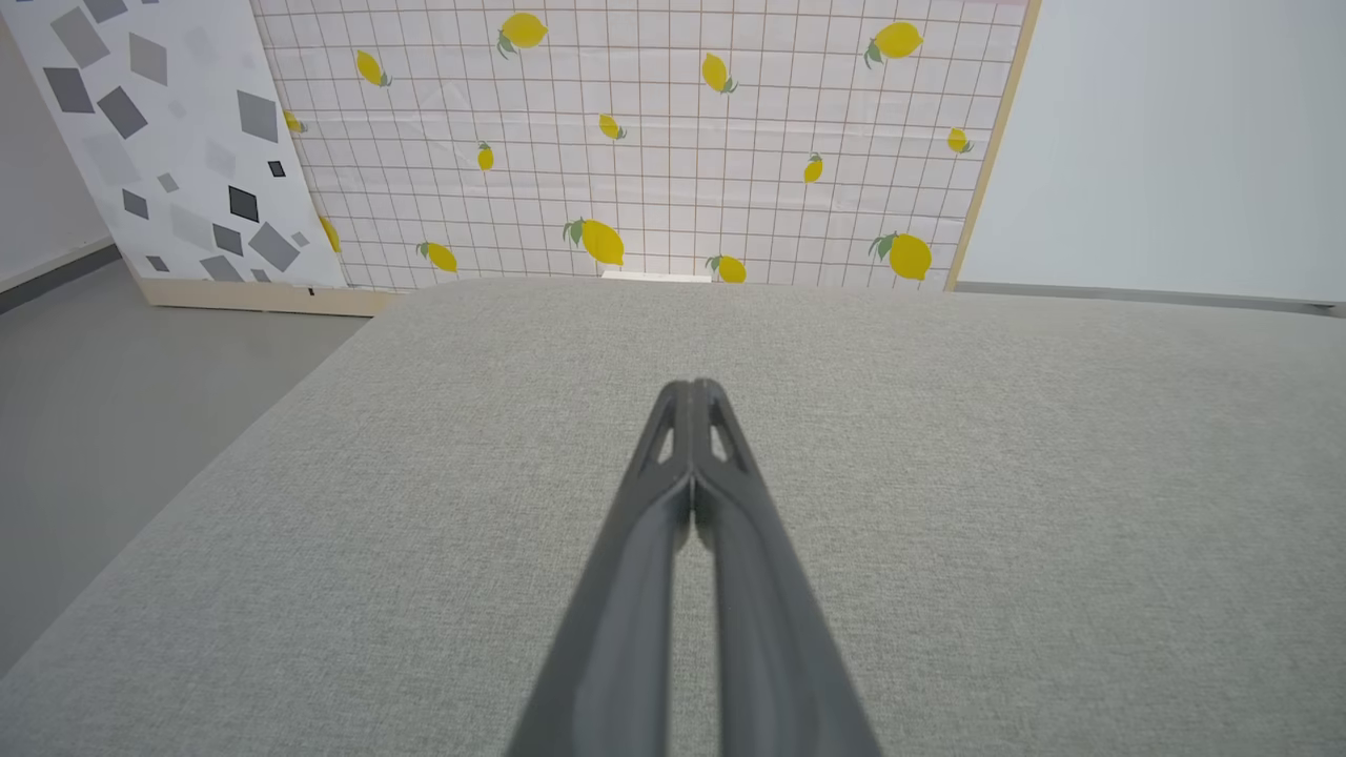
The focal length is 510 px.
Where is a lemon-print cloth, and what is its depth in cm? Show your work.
Position in the image: (736, 145)
Endpoints: (298, 145), (988, 145)
Size in pixels = 988 − 298 = 690 px
Physical size ≈ 122.4 cm
Depth = focal length × physical size / size in pixels = 510 × 122.4 / 690 = 90.5 cm
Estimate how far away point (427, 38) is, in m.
0.81
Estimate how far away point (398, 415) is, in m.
0.33
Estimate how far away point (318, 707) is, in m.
0.19
